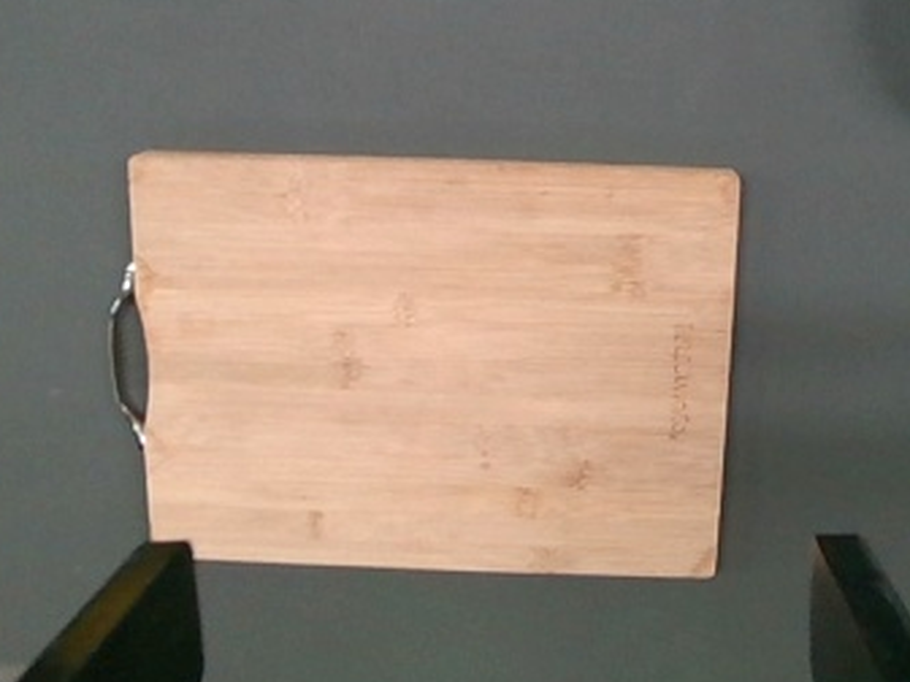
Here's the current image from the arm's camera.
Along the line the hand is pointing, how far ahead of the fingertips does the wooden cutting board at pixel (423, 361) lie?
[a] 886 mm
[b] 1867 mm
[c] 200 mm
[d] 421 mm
[d]
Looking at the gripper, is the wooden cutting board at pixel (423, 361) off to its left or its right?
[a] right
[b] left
[b]
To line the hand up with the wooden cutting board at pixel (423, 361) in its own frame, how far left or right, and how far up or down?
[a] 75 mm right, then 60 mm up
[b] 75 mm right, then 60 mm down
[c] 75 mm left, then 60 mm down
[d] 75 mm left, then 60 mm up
[c]
